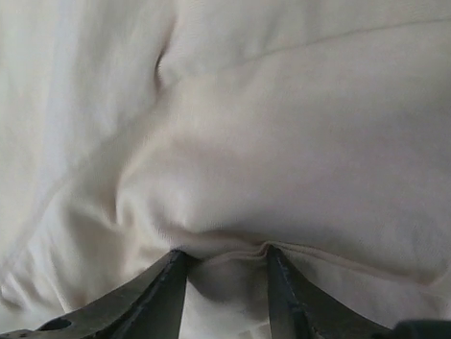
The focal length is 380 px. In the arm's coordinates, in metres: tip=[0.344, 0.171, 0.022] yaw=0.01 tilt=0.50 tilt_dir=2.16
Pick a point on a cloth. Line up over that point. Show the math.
Cloth: at (344, 124)
Where the gripper would land: (225, 258)
Error right in the image ≈ 0.040 m
Error up in the image ≈ 0.054 m
Image right, in the arm's axes = (cos(yaw), sin(yaw)) = (cos(0.01), sin(0.01)) = (1.000, 0.010)
Image up, in the arm's axes = (-sin(yaw), cos(yaw)) = (-0.010, 1.000)
Move = error right × image right + error up × image up = 0.040 × (1.000, 0.010) + 0.054 × (-0.010, 1.000) = (0.039, 0.054) m
Target = tip + move = (0.344, 0.171) + (0.039, 0.054) = (0.383, 0.225) m
Length of the move = √(0.039² + 0.054²) = 0.067 m
Already lined up (within 0.02 m)? 0.067 ≥ 0.02, so no
